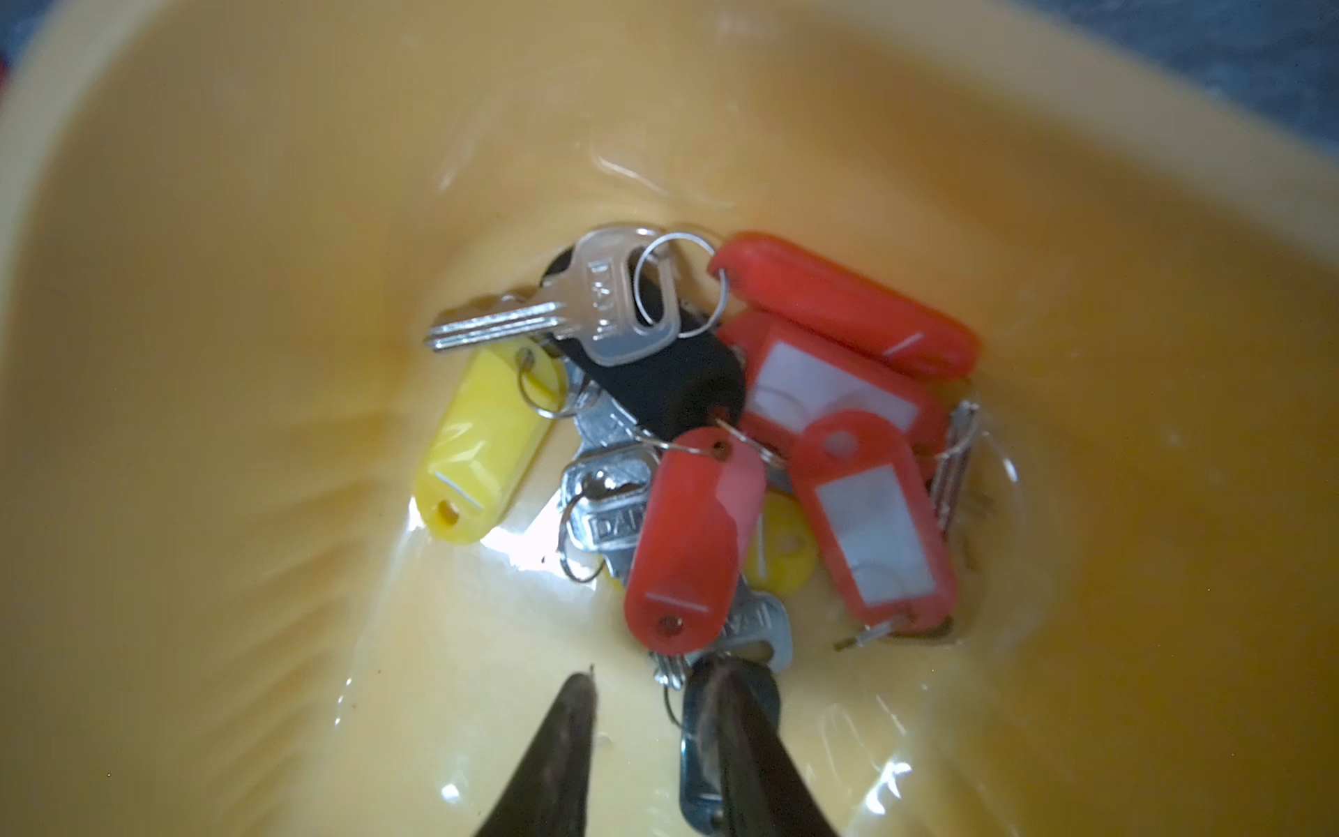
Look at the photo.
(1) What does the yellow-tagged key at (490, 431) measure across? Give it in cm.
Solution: roughly 2.1 cm
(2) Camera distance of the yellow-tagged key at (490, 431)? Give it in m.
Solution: That's 0.101 m.
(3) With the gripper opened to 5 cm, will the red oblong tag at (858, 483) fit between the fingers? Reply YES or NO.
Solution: YES
